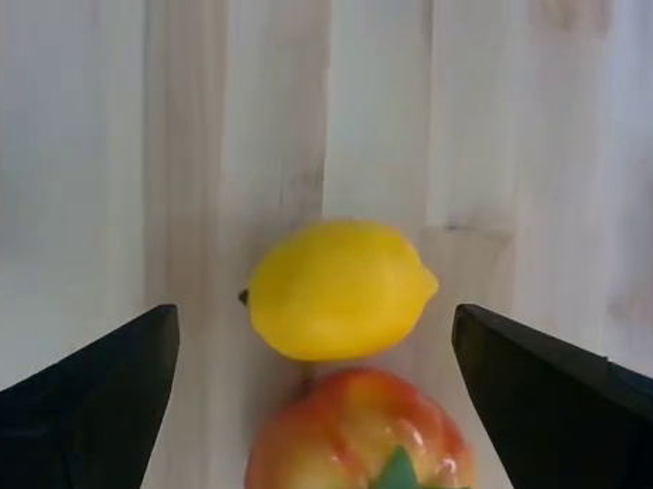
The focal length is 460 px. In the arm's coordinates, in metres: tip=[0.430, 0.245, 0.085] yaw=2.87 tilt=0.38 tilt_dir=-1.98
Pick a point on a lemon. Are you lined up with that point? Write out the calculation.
Lemon: pixel (338, 290)
Where the gripper would land: (309, 309)
Offset right in the image ≈ 0.010 m
Offset up in the image ≈ 0.007 m
Image right, in the arm's axes = (cos(yaw), sin(yaw)) = (cos(2.87), sin(2.87)) = (-0.963, 0.268)
Image up, in the arm's axes = (-sin(yaw), cos(yaw)) = (-0.268, -0.963)
Move = offset right · image right + offset up · image up = 0.010 · (-0.963, 0.268) + 0.007 · (-0.268, -0.963) = (-0.012, -0.004) m
Goal = tip + move = (0.430, 0.245) + (-0.012, -0.004) = (0.418, 0.241) m
Distance to move = √((-0.012)² + (-0.004)²) = 0.013 m
Lined up (within 0.02 m)? 0.013 < 0.02, so yes
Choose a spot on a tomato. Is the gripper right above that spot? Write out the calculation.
Tomato: pixel (362, 440)
Where the gripper would land: (309, 309)
Offset right in the image ≈ 0.016 m
Offset up in the image ≈ -0.040 m
Image right, in the arm's axes = (cos(yaw), sin(yaw)) = (cos(2.87), sin(2.87)) = (-0.963, 0.268)
Image up, in the arm's axes = (-sin(yaw), cos(yaw)) = (-0.268, -0.963)
Move = offset right · image right + offset up · image up = 0.016 · (-0.963, 0.268) + (-0.040) · (-0.268, -0.963) = (-0.005, 0.043) m
Goal = tip + move = (0.430, 0.245) + (-0.005, 0.043) = (0.425, 0.288) m
Distance to move = √((-0.005)² + 0.043²) = 0.043 m
Lined up (within 0.02 m)? 0.043 ≥ 0.02, so no
